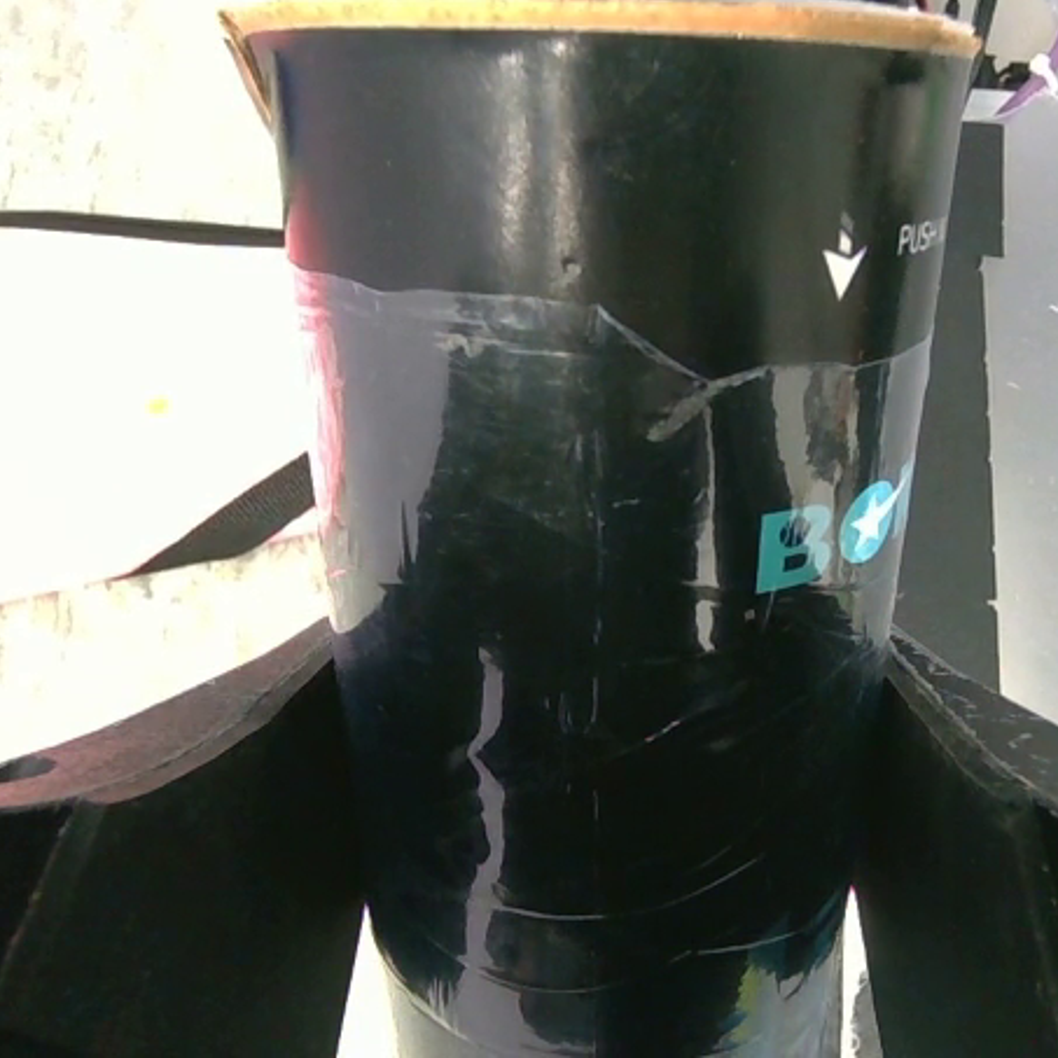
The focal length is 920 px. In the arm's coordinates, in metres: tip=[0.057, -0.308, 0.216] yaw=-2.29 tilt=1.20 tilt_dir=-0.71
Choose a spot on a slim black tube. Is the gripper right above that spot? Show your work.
Slim black tube: at (594, 521)
Where the gripper would land: (623, 611)
Offset right in the image: about 0.002 m
Offset up in the image: about -0.007 m (measured in the arm's xy plane; from this camera angle, the point appears above the landing spot)
Image right, in the arm's axes = (cos(yaw), sin(yaw)) = (cos(-2.29), sin(-2.29)) = (-0.659, -0.752)
Image up, in the arm's axes = (-sin(yaw), cos(yaw)) = (0.752, -0.659)
Move = offset right * image right + offset up * image up = 0.002 * (-0.659, -0.752) + (-0.007) * (0.752, -0.659) = (-0.007, 0.003) m
Goal = tip + move = (0.057, -0.308) + (-0.007, 0.003) = (0.050, -0.305) m
Distance to move = sqrt((-0.007)^2 + 0.003^2) = 0.008 m
Lined up (within 0.02 m)? 0.008 < 0.02, so yes
